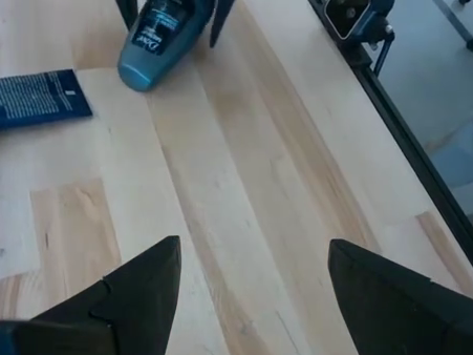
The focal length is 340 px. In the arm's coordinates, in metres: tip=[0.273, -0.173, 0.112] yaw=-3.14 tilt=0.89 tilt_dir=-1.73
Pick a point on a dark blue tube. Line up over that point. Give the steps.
Dark blue tube: pixel (8, 103)
Where the gripper would land: (206, 314)
Gap right in the picture ≈ -0.135 m
Gap up in the picture ≈ 0.117 m
Picture right, in the arm's axes = (cos(yaw), sin(yaw)) = (cos(-3.14), sin(-3.14)) = (-1.000, -0.002)
Picture up, in the arm's axes = (-sin(yaw), cos(yaw)) = (0.002, -1.000)
Move = gap right · picture right + gap up · picture up = -0.135 · (-1.000, -0.002) + 0.117 · (0.002, -1.000) = (0.135, -0.117) m
New position = tip + move = (0.273, -0.173) + (0.135, -0.117) = (0.408, -0.290) m
Distance to move = √(0.135² + (-0.117)²) = 0.179 m
Lined up to begin with (within 0.02 m)? 0.179 ≥ 0.02, so no
